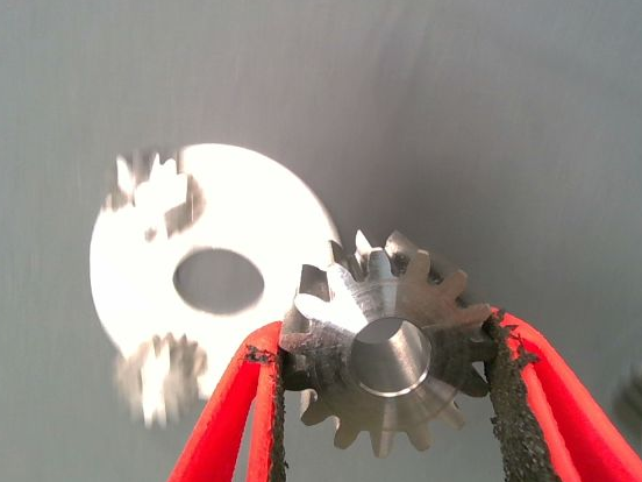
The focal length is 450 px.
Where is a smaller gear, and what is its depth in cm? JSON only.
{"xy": [157, 380], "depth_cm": 22.1}
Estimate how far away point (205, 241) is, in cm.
23.1
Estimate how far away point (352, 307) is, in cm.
8.2
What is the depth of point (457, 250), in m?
0.243
